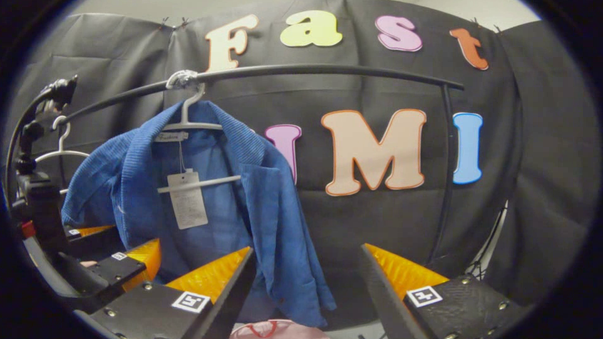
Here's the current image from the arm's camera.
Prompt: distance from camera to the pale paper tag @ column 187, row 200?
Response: That's 26.6 centimetres.

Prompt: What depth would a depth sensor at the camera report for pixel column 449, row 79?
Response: Approximately 53.6 centimetres.

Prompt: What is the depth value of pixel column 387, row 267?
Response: About 10.3 centimetres.

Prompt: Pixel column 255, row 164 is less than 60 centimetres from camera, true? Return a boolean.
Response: True

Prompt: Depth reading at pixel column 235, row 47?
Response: It's 62.5 centimetres away.

